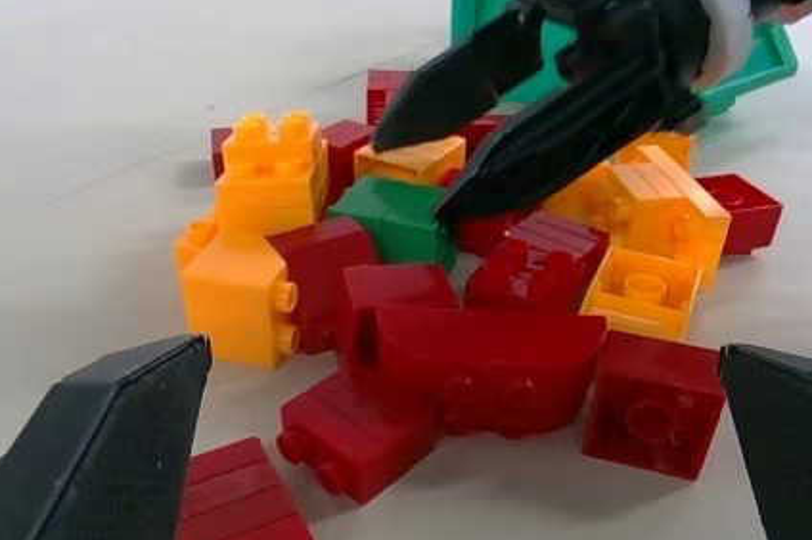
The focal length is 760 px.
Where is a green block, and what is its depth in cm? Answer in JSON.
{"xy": [395, 211], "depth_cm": 24.7}
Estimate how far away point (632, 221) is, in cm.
24.7
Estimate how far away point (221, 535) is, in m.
0.150
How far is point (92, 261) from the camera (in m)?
0.262
